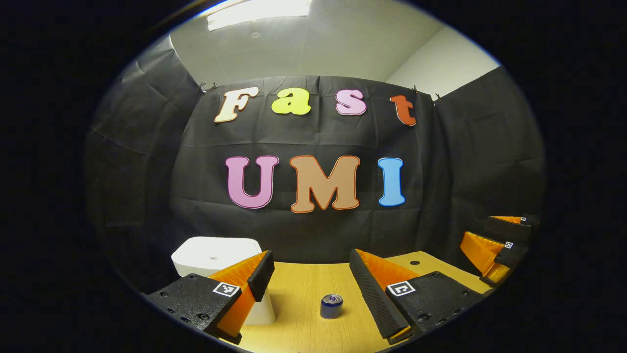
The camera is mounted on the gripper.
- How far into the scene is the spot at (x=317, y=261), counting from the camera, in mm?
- That's 704 millimeters.
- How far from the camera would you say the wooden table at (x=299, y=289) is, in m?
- Roughly 0.455 meters from the viewpoint.
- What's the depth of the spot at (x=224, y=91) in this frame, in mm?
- Approximately 816 millimeters.
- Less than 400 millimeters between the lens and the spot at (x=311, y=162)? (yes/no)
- no
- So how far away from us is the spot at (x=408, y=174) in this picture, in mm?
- 689 millimeters.
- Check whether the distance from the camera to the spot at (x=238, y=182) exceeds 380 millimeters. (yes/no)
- yes
